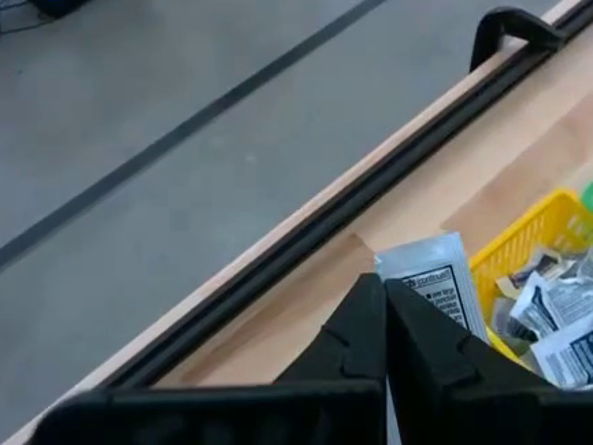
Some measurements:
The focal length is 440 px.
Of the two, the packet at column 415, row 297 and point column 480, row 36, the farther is point column 480, row 36.
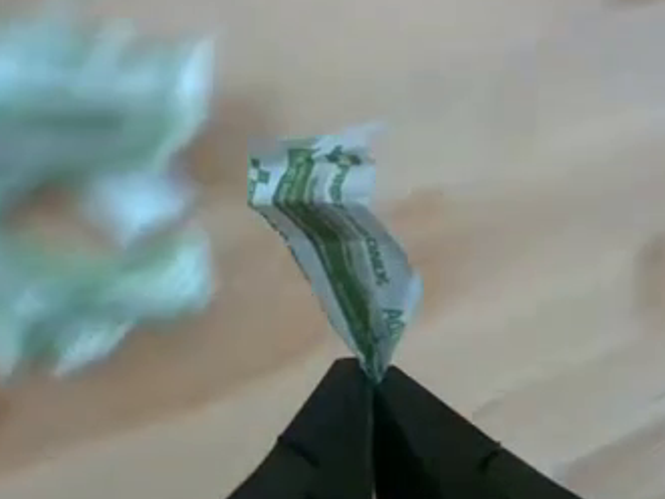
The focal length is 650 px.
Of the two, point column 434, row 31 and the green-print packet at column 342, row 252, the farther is point column 434, row 31.
